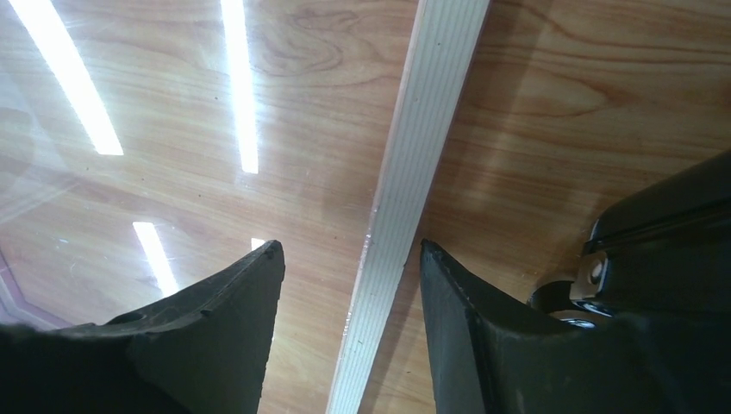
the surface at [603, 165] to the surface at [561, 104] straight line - 24 millimeters
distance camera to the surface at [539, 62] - 110 millimeters
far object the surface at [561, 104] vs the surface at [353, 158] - The surface at [353, 158]
